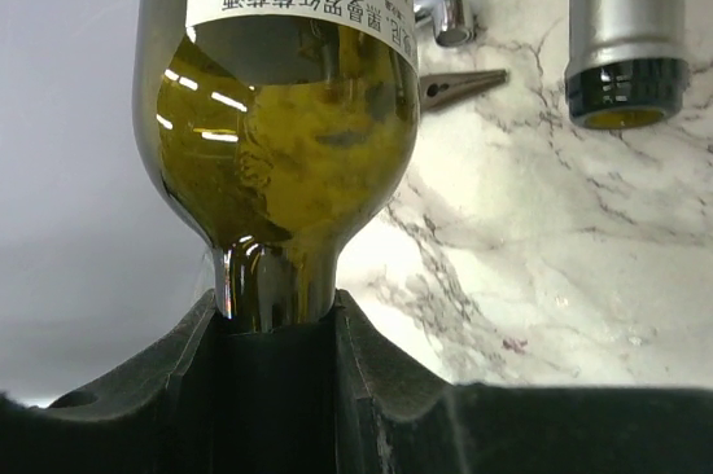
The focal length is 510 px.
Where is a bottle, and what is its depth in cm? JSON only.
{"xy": [276, 91], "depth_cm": 9.9}
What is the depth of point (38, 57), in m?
0.46
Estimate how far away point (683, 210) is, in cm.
19.5
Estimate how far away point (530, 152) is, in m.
0.26
